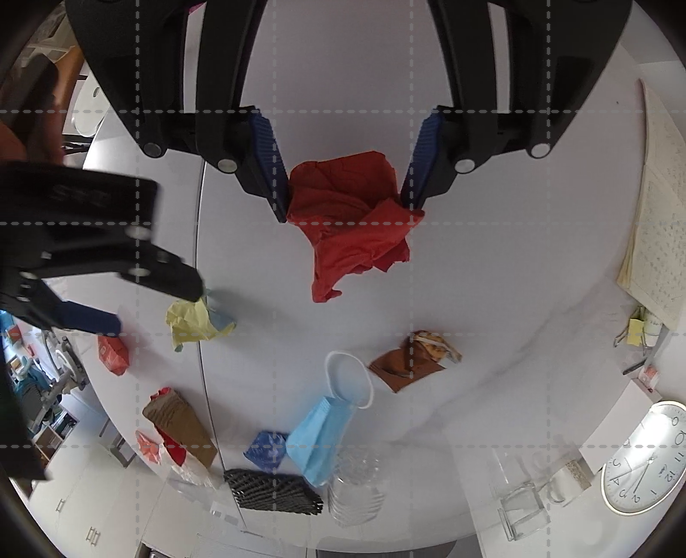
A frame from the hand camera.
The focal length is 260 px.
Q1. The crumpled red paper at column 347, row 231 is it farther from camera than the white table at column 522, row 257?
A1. No

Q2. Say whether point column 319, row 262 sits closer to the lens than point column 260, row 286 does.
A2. Yes

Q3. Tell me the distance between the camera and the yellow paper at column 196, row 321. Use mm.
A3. 163 millimetres

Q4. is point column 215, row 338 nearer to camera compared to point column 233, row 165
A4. No

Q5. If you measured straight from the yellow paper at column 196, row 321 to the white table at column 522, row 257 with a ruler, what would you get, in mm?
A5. 246 millimetres

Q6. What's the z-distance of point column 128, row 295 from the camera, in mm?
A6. 184 millimetres

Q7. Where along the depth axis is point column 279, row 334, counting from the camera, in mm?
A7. 193 millimetres

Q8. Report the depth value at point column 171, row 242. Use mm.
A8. 169 millimetres

